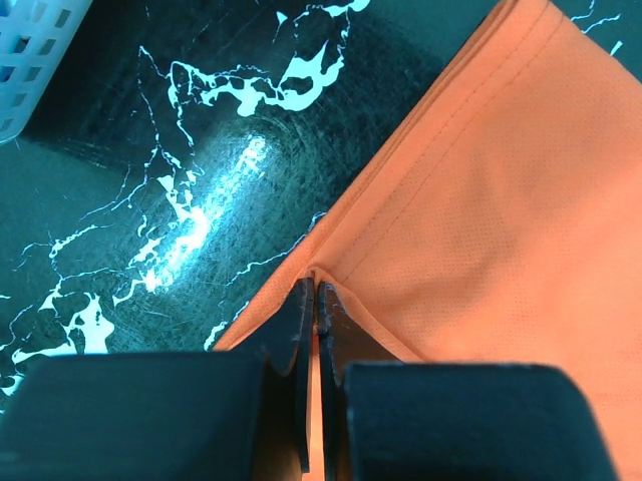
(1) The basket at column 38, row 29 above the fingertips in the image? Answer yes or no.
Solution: Yes.
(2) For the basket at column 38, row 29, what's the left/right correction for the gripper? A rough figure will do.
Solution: Left by 8 cm.
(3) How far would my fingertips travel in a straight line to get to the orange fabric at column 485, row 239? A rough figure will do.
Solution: 7 cm.
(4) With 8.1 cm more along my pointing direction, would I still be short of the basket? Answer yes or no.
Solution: No.
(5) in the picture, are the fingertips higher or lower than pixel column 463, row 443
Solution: Higher.
